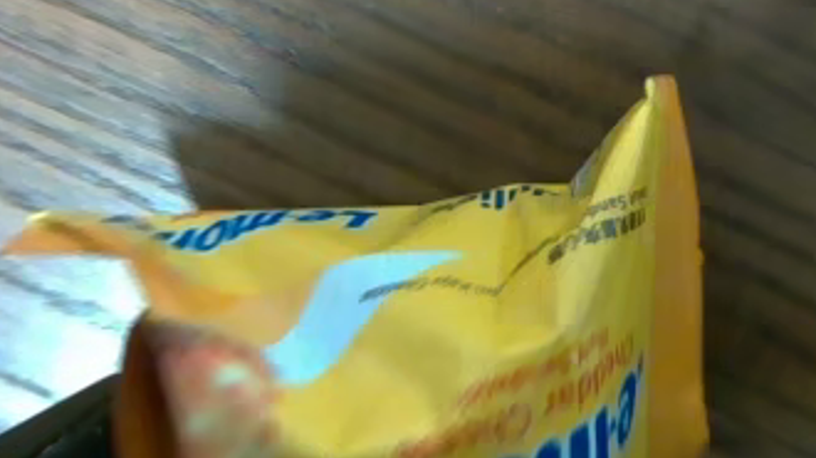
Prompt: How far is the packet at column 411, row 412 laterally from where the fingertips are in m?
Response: 0.007 meters left

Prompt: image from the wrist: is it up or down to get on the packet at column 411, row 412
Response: up

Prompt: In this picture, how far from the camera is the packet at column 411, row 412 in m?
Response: 0.066 meters

